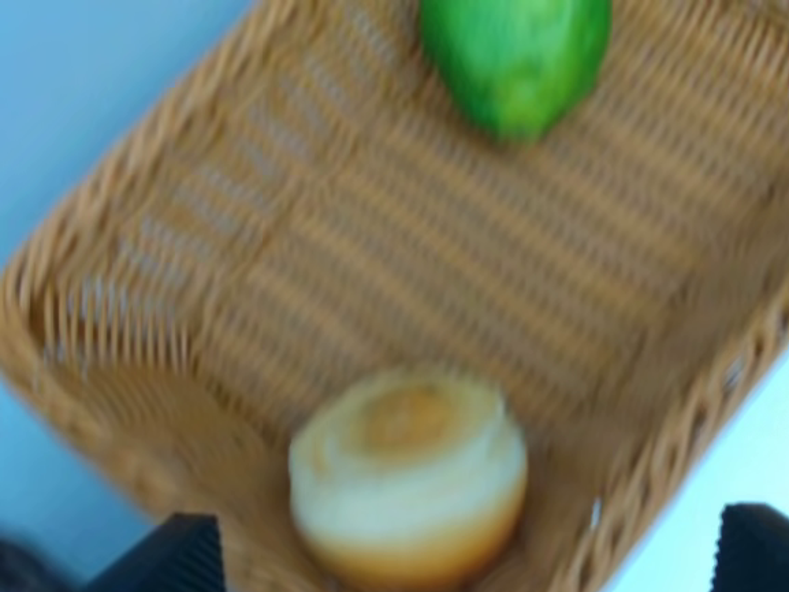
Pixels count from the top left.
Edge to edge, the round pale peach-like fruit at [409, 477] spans 0.07 meters.
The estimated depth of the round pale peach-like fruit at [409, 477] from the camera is 0.23 meters.
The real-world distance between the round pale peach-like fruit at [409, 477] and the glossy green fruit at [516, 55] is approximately 0.13 meters.
